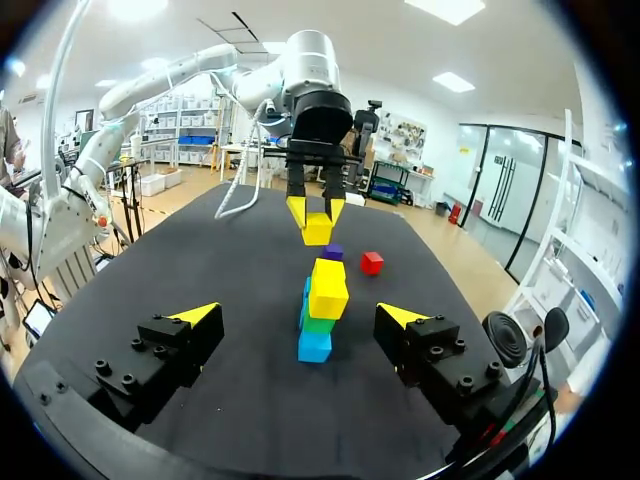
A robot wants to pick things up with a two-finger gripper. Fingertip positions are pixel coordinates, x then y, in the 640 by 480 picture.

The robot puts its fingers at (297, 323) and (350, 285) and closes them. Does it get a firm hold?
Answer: Yes

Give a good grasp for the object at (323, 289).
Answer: [[296, 300], [347, 307]]

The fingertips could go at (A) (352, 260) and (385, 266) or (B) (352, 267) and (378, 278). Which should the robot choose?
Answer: A

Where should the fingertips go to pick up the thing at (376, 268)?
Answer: [[351, 265], [388, 269]]

